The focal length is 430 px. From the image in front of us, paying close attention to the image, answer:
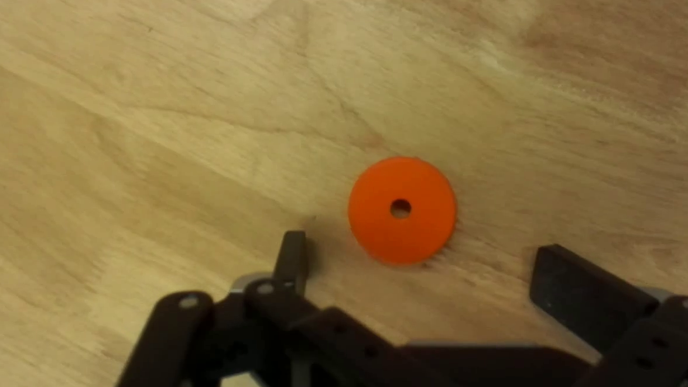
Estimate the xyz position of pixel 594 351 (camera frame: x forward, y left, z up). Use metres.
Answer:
(0.086, -0.049, -0.031)

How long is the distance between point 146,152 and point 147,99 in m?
0.020

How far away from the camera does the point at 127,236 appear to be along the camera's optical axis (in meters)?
0.167

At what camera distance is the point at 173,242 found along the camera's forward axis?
0.541 feet

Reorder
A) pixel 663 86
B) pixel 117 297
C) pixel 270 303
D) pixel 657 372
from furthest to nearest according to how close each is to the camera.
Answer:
1. pixel 117 297
2. pixel 663 86
3. pixel 270 303
4. pixel 657 372

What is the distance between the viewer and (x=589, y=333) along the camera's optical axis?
0.425 feet

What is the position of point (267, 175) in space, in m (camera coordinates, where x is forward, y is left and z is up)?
(0.160, 0.029, 0.007)

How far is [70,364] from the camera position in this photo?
0.563 feet

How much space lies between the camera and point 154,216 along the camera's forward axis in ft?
0.542

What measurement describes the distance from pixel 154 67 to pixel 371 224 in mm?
102

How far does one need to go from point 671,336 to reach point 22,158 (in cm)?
22.3

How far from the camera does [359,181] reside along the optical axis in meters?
0.150

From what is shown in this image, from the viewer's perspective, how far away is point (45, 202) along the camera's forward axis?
6.71 inches

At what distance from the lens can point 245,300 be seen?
0.111 m

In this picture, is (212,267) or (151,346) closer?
(151,346)

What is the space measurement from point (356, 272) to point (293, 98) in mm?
68

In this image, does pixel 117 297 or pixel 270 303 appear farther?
pixel 117 297

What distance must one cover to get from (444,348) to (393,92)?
0.092 metres

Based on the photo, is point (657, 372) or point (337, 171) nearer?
point (657, 372)

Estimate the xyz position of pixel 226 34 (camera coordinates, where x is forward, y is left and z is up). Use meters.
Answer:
(0.160, 0.044, 0.059)

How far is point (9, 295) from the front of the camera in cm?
17.3

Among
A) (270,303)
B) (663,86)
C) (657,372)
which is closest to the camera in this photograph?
(657,372)

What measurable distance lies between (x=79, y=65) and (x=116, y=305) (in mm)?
95
